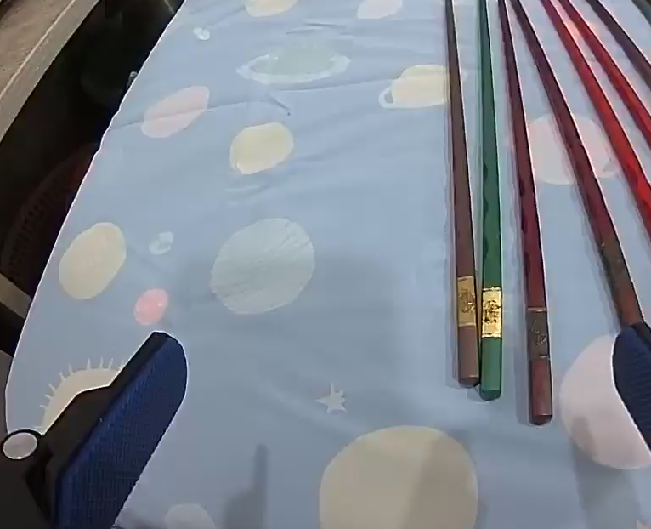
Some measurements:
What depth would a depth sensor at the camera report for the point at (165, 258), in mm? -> The camera is 247 mm from the point at (165, 258).
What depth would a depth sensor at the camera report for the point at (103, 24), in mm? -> About 627 mm from the camera.
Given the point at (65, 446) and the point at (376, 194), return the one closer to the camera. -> Looks like the point at (65, 446).
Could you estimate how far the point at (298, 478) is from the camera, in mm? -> Looks like 174 mm.
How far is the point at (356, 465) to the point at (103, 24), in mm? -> roughly 683 mm
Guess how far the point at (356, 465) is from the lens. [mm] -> Approximately 171 mm.
